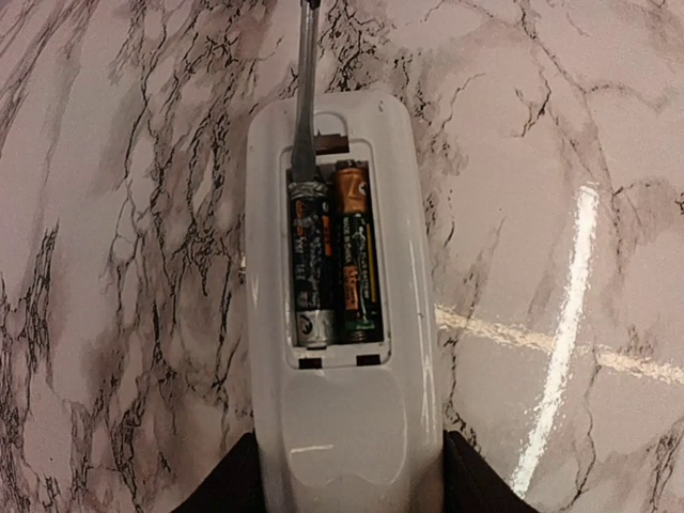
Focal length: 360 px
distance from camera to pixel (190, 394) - 10.8 centimetres
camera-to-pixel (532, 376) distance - 9.5 centimetres
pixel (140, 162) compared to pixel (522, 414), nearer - pixel (522, 414)
